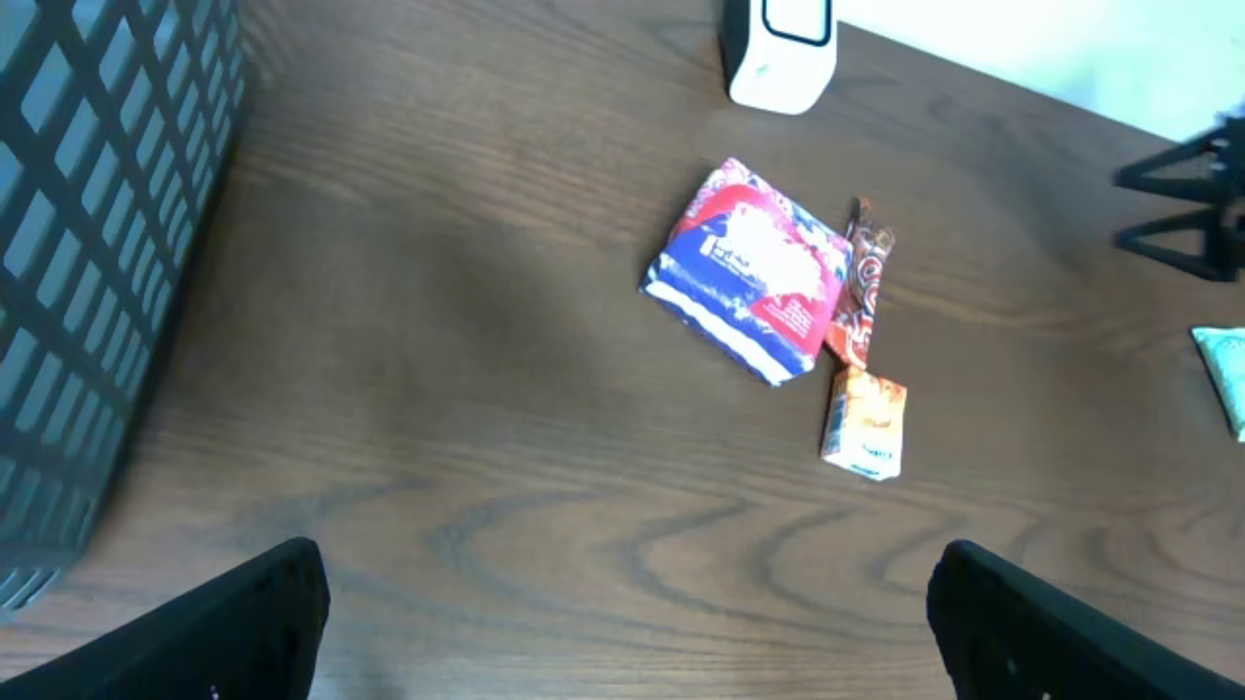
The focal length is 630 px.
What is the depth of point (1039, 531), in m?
0.540
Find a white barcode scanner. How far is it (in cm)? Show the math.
Pixel: (781, 32)
Edge pixels: (724, 57), (835, 57)
Size in the image = 835 - 724 = 111 px
Physical size: about 9.5 cm
Distance = focal length * physical size / size in the image = 630 * 9.5 / 111 = 53.9 cm
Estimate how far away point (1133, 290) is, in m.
0.714
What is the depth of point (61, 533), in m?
0.271
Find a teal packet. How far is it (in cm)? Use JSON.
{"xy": [1212, 347], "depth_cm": 72.2}
